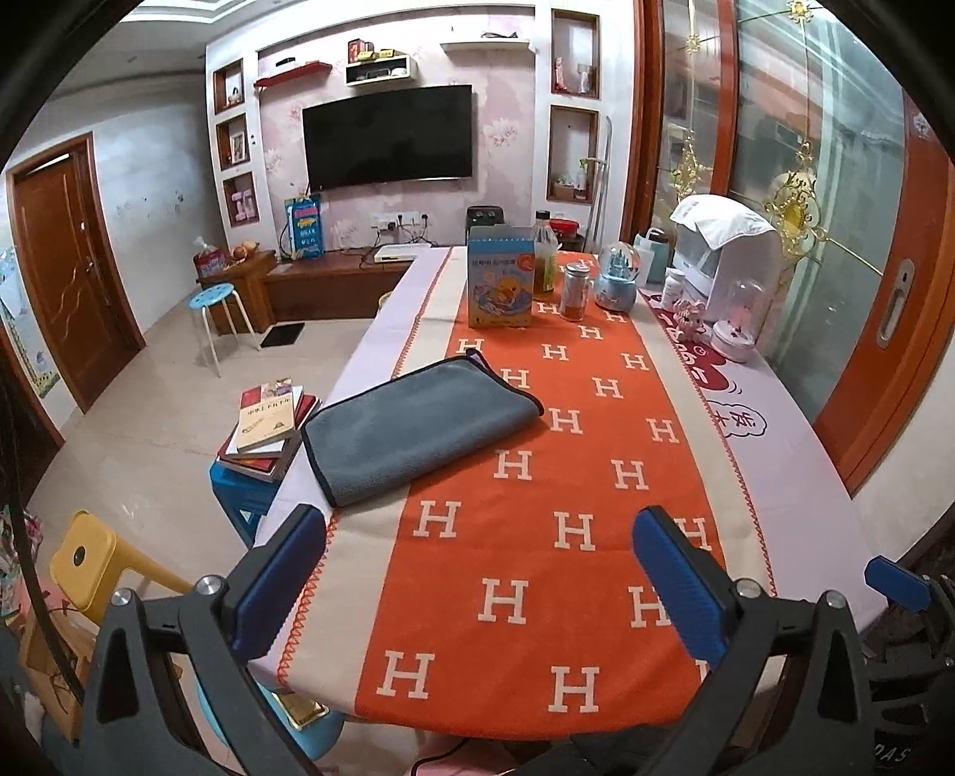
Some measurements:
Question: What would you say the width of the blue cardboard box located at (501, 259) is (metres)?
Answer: 0.118 m

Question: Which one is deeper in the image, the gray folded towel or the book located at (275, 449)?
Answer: the book

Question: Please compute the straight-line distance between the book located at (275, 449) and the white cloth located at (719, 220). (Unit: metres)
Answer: 1.090 m

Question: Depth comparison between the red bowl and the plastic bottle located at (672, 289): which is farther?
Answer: the red bowl

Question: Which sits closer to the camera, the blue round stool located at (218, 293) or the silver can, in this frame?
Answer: the silver can

